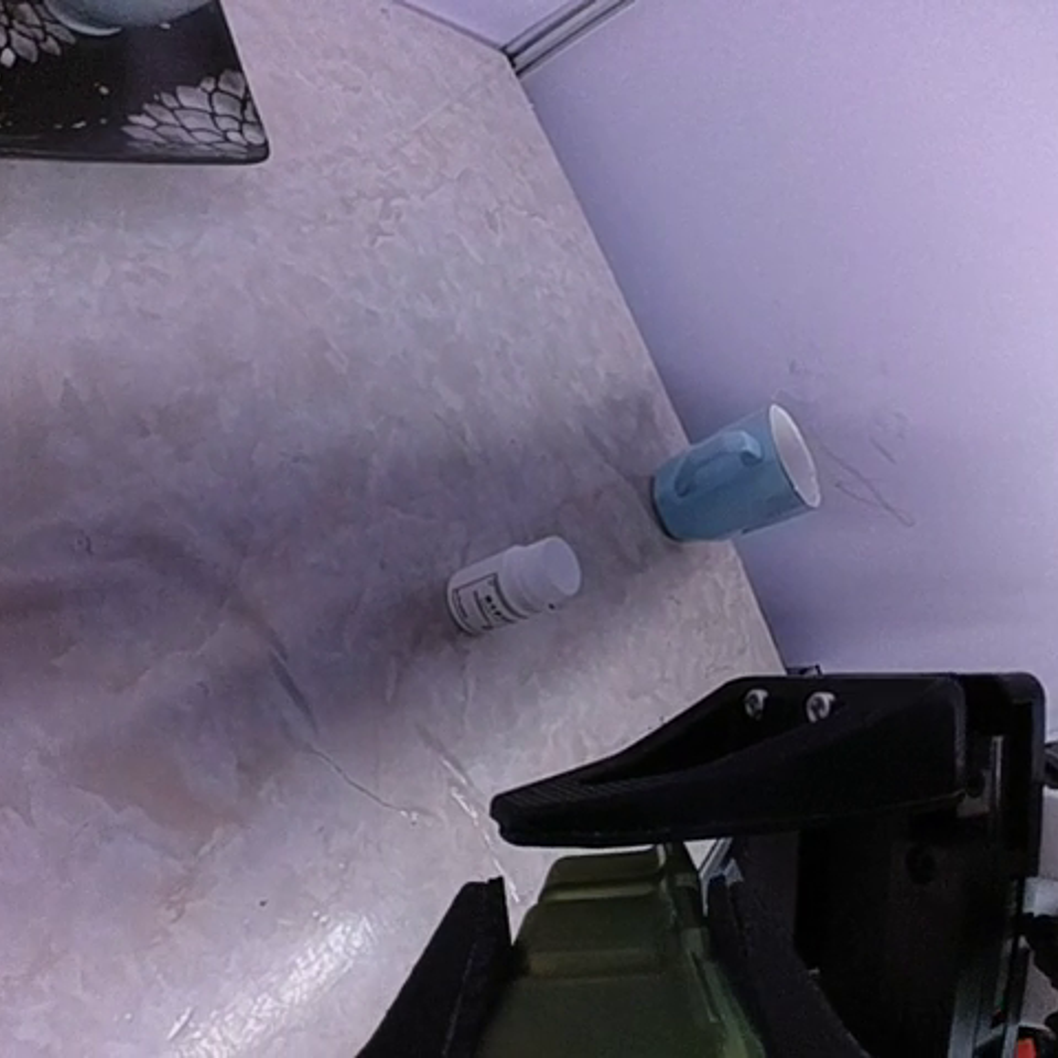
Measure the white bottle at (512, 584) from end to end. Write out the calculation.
Physical size ≈ 6.6 cm
Edges: (450, 607), (577, 562)
Size in the image = √((577 - 450)² + (607 - 562)²) = 135 px
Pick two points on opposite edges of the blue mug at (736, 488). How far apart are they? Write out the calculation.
Physical size ≈ 7.7 cm
Edges: (712, 434), (754, 529)
Size in the image = √((754 - 712)² + (529 - 434)²) = 104 px
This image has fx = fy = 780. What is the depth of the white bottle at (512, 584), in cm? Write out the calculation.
Distance = focal length · physical size / size in the image = 780 · 6.6 / 135 = 38.1 cm
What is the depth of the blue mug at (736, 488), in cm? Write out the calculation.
Distance = focal length · physical size / size in the image = 780 · 7.7 / 104 = 57.8 cm
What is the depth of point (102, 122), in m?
0.262
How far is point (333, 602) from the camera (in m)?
0.314
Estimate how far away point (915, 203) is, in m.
0.633
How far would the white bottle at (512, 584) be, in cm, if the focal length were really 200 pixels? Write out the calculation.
Distance = focal length · physical size / size in the image = 200 · 6.6 / 135 = 9.8 cm
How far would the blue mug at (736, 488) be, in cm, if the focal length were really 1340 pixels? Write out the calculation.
Distance = focal length · physical size / size in the image = 1340 · 7.7 / 104 = 99.2 cm
